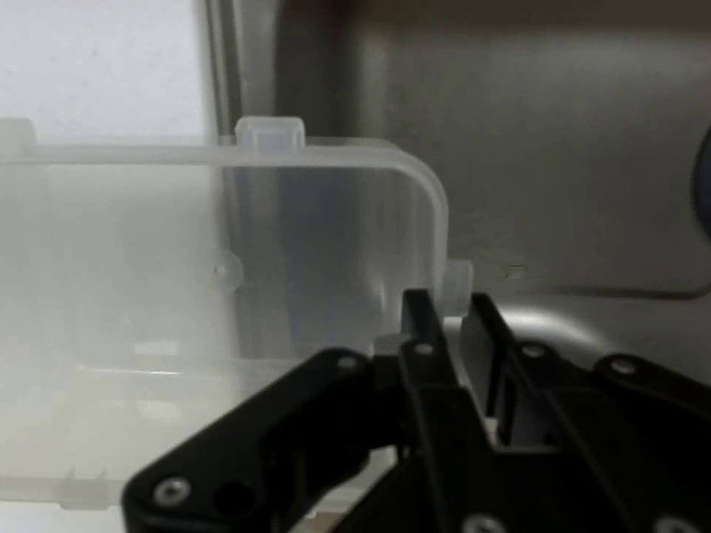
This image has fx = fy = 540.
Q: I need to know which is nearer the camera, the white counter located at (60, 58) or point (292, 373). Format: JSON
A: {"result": "point (292, 373)"}
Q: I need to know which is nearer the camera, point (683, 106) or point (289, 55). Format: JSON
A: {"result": "point (289, 55)"}
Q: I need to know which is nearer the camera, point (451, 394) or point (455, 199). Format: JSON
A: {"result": "point (451, 394)"}
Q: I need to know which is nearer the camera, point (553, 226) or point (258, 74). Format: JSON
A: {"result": "point (258, 74)"}
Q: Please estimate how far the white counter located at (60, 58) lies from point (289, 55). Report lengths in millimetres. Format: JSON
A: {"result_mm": 121}
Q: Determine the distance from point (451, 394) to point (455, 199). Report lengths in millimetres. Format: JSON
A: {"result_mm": 391}
